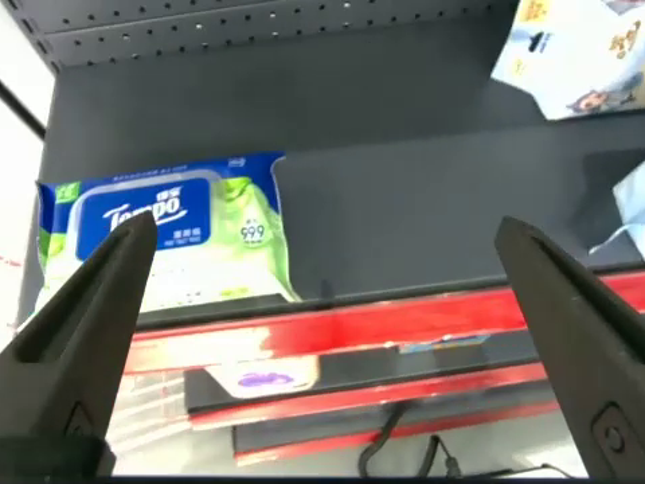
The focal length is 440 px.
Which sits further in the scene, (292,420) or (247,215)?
(292,420)

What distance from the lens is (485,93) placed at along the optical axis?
42.2cm

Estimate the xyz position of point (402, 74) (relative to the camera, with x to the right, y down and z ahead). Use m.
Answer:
(0.075, -0.160, 0.434)

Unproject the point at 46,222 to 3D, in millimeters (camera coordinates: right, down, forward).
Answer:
(-214, -15, 330)

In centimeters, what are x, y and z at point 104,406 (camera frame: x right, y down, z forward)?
(-4.5, 3.4, 8.8)

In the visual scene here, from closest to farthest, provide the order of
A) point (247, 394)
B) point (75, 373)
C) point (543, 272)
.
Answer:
point (75, 373) < point (543, 272) < point (247, 394)

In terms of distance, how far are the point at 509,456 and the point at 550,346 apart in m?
1.243

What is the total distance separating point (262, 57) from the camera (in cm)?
45.1

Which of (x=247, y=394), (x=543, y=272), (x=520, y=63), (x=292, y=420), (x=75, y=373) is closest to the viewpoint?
(x=75, y=373)

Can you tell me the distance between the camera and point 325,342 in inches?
13.30

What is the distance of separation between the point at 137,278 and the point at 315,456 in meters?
1.131

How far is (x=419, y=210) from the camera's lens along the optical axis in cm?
36.6

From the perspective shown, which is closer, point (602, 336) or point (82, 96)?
point (602, 336)

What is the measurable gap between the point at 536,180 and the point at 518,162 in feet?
0.073

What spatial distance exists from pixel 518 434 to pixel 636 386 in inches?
49.96

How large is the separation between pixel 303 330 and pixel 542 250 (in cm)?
24.0

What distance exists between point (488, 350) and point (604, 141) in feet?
1.390

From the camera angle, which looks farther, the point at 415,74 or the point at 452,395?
the point at 452,395

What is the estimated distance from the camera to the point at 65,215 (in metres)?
0.314

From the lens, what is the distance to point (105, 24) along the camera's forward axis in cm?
42.2

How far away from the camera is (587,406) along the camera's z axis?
8.7 cm

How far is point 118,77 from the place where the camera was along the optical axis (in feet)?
1.459

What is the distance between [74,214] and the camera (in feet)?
1.022
